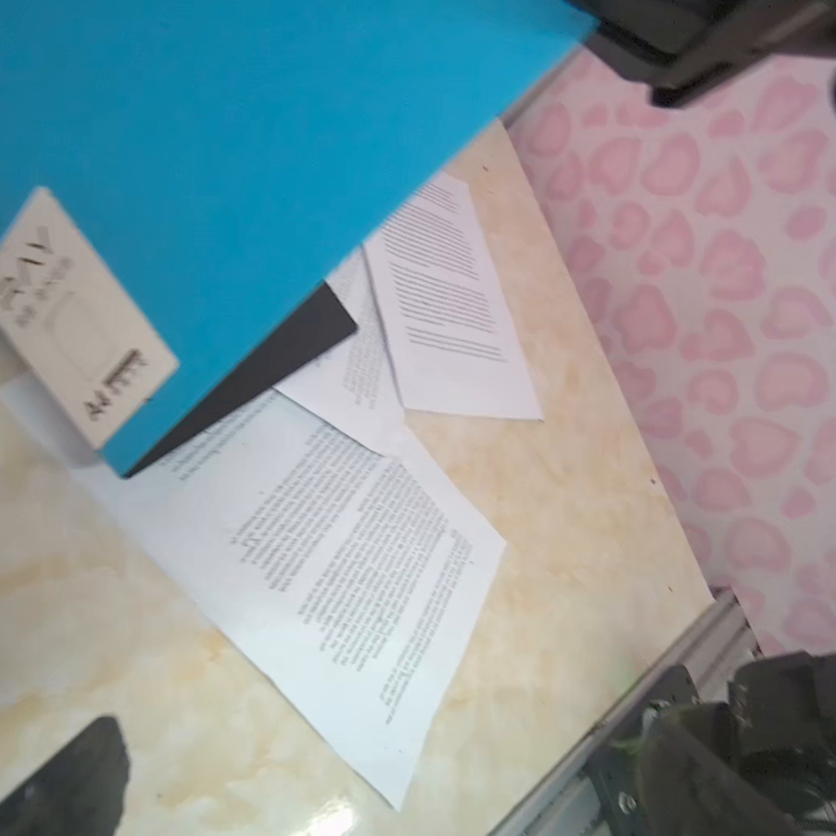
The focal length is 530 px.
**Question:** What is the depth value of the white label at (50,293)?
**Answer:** About 20.4 centimetres.

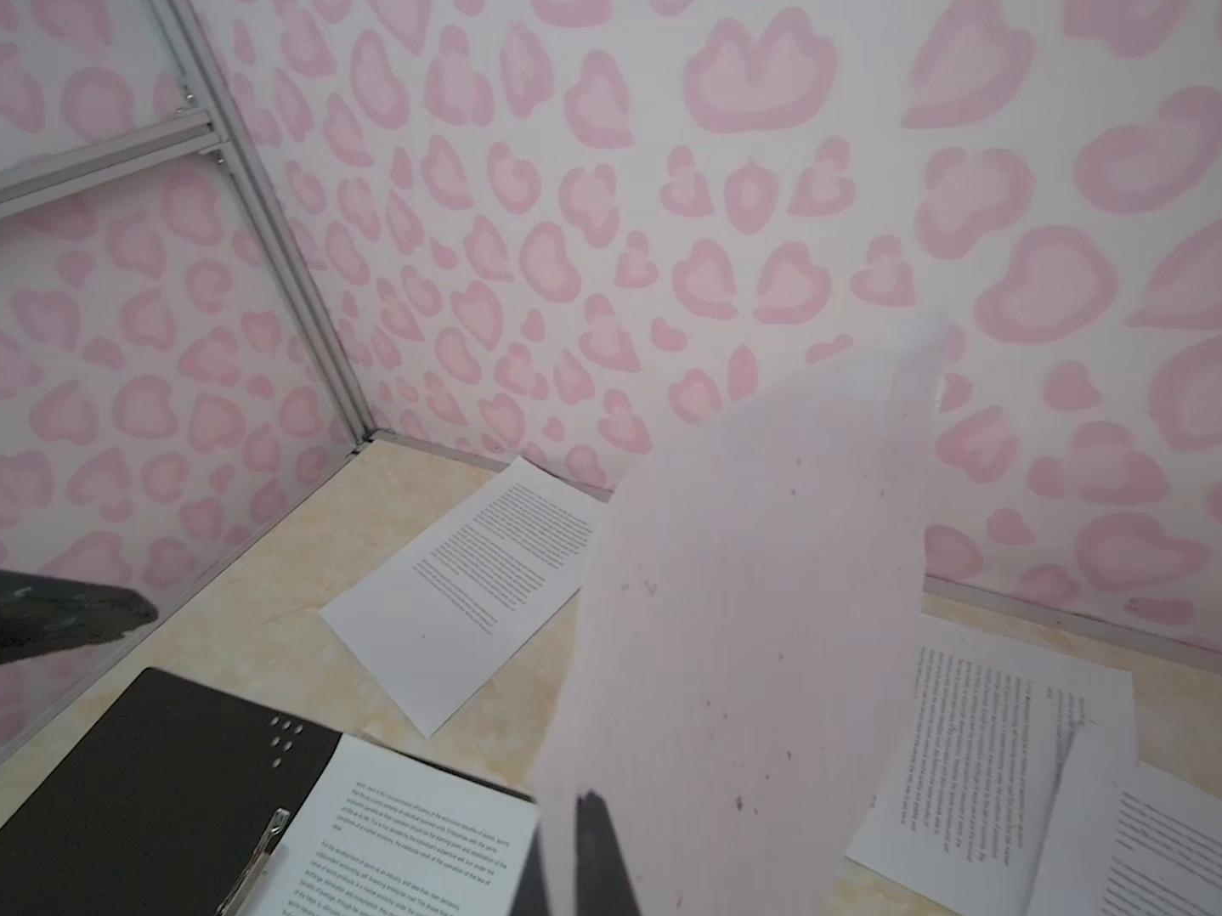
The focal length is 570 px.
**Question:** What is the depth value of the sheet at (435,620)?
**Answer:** About 57.9 centimetres.

